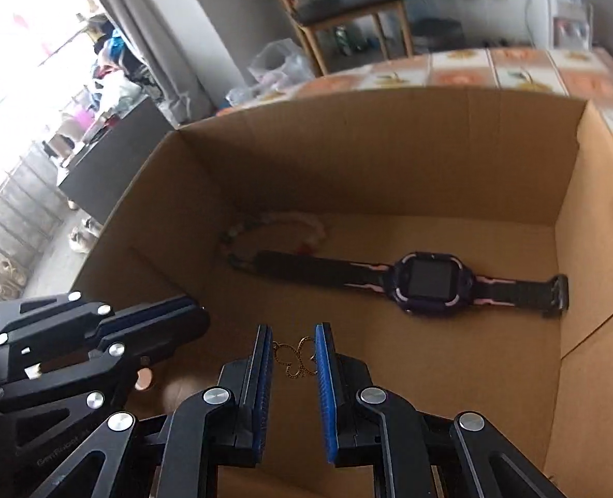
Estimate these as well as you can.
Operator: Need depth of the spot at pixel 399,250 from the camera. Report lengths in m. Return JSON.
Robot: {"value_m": 0.228}
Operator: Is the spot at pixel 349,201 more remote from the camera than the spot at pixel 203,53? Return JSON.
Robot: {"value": false}
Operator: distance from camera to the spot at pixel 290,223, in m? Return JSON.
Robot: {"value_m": 0.280}
